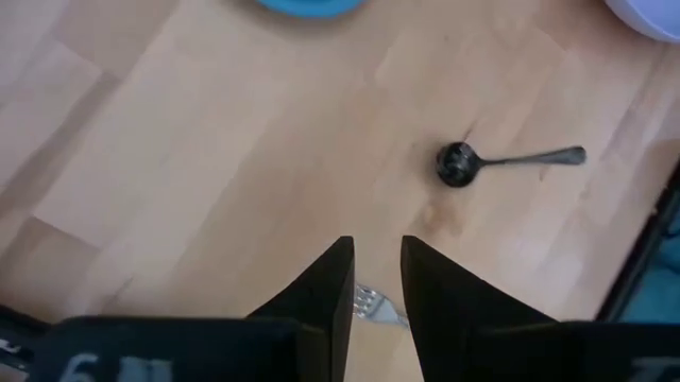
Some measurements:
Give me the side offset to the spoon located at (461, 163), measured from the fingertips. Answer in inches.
right by 3.3 in

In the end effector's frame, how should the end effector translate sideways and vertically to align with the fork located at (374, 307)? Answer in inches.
right by 0.6 in, down by 5.0 in

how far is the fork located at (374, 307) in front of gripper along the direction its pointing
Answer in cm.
13.5 cm

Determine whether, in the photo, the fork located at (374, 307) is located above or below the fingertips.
below

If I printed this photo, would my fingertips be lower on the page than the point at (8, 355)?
no

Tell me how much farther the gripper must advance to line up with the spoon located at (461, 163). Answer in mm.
172 mm

